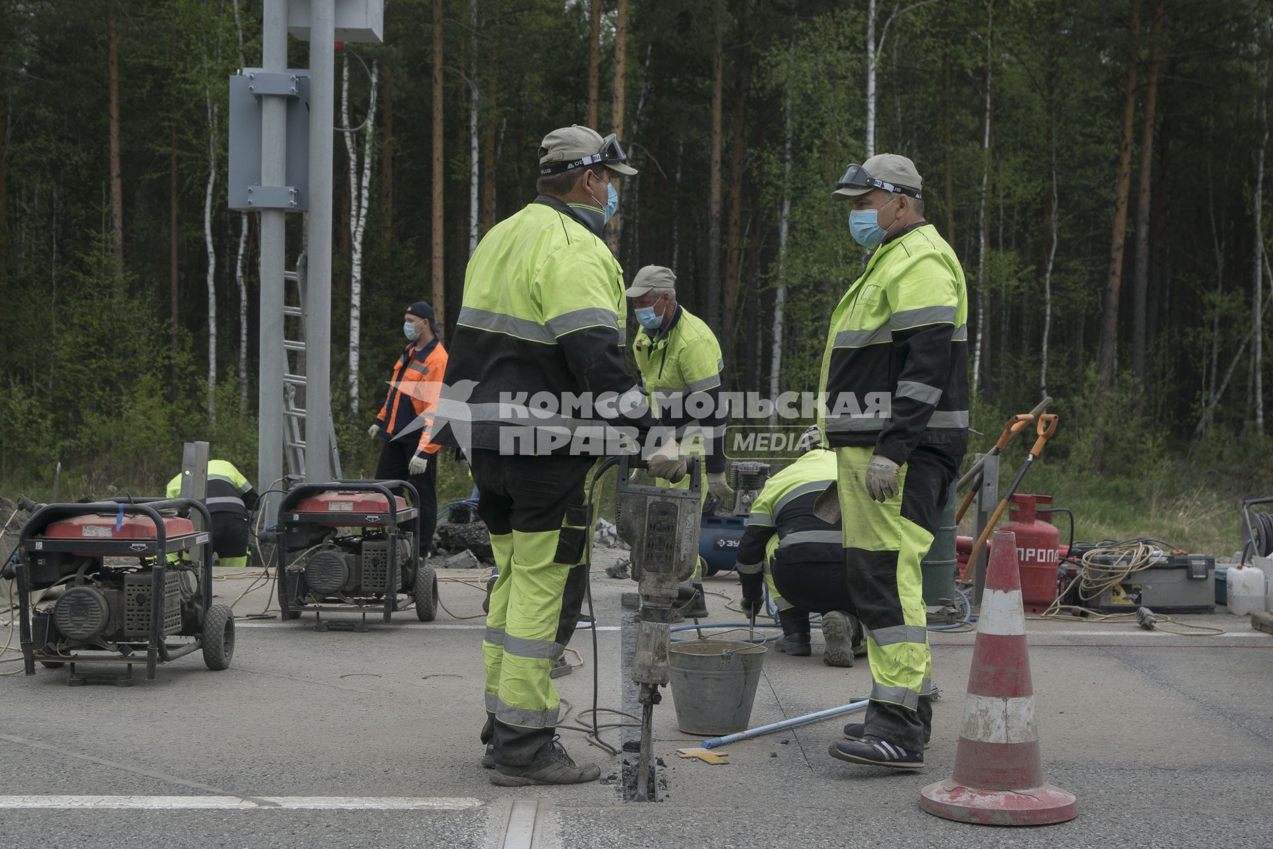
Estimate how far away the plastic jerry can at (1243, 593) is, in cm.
832.0
